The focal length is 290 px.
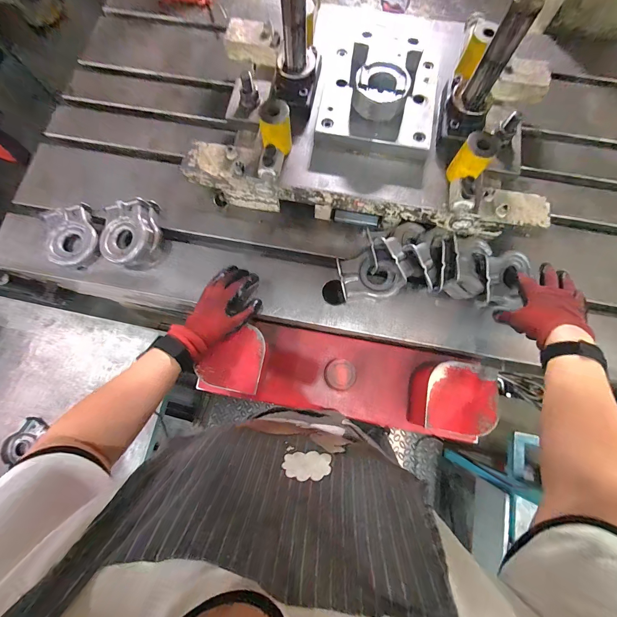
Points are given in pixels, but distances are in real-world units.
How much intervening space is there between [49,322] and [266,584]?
1.15 m

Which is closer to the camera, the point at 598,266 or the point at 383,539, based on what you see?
the point at 383,539

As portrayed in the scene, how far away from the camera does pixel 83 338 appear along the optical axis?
0.93 meters

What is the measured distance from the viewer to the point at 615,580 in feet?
0.64

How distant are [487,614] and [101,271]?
718mm

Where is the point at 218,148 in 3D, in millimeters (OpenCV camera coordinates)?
(-169, -300, 552)

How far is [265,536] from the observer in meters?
0.21

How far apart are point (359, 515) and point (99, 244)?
633 millimetres

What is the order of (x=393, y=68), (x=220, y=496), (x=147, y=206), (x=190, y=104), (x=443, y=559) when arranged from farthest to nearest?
(x=190, y=104), (x=147, y=206), (x=393, y=68), (x=220, y=496), (x=443, y=559)

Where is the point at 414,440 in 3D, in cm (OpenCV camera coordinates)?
(45.6, 57.1, 127.1)

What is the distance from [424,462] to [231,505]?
1.26 m

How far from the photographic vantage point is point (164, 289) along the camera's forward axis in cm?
57.8

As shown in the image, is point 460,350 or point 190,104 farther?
point 190,104

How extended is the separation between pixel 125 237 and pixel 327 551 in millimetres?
615

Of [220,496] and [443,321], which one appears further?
[443,321]

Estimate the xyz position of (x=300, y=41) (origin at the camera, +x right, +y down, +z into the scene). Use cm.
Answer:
(-1.3, -43.2, 47.7)

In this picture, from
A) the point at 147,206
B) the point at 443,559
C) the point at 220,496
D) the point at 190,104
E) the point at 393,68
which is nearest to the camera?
the point at 443,559

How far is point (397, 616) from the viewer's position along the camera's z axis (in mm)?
168

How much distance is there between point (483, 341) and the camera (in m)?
0.56

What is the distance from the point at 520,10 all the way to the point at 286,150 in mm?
363

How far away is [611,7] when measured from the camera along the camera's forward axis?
2.162 feet

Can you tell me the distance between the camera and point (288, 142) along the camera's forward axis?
20.53 inches

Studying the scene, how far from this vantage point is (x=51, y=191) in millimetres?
646
